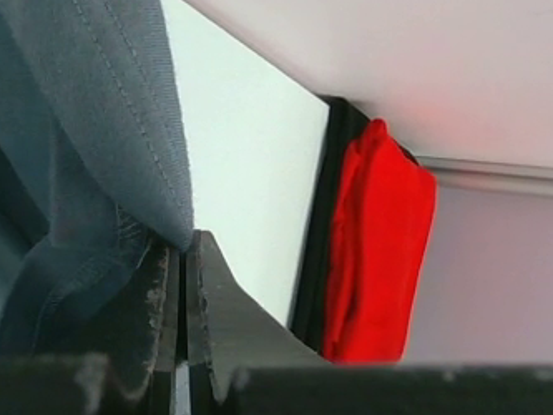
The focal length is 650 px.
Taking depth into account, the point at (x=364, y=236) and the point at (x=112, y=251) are 419 mm apart.
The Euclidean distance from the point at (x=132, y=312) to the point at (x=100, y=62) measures 55 mm.
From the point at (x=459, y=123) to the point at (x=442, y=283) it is 275 mm.
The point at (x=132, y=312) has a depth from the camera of 94 mm.
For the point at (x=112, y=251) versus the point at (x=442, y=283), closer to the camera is the point at (x=112, y=251).
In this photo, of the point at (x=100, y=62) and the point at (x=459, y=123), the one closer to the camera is the point at (x=100, y=62).
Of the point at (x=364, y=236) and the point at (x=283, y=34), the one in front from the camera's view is the point at (x=283, y=34).
